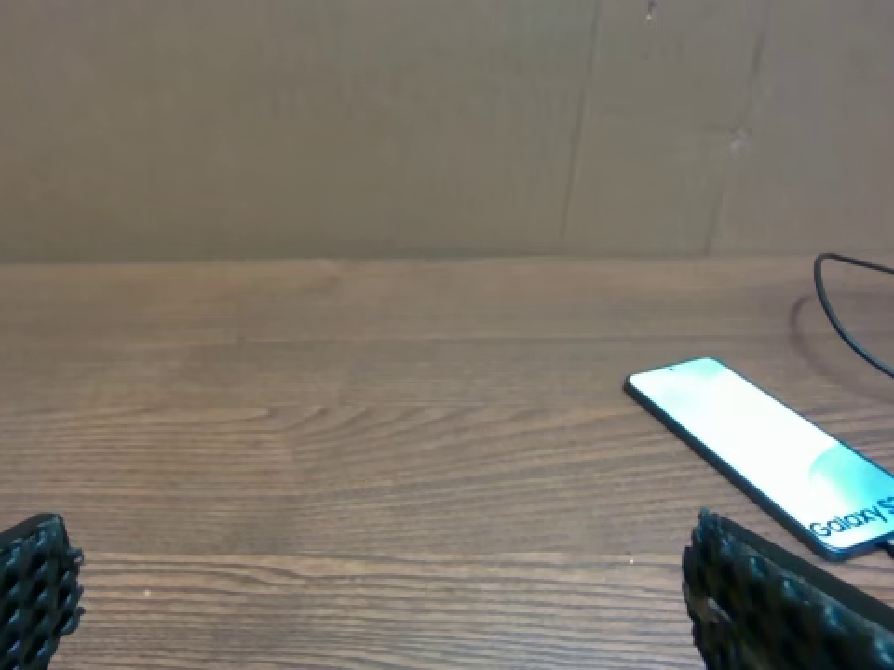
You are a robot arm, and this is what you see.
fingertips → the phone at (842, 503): 33.0 centimeters
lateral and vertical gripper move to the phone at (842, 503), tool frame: 24.6 centimeters right; 14.1 centimeters down
